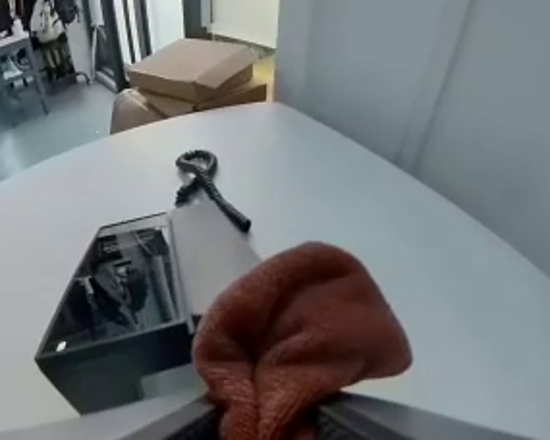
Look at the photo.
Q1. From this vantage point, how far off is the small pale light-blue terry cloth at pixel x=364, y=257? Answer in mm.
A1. No small pale light-blue terry cloth visible.

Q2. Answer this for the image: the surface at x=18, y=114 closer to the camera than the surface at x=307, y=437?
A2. No.

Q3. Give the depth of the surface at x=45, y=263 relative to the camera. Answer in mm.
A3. 246 mm.

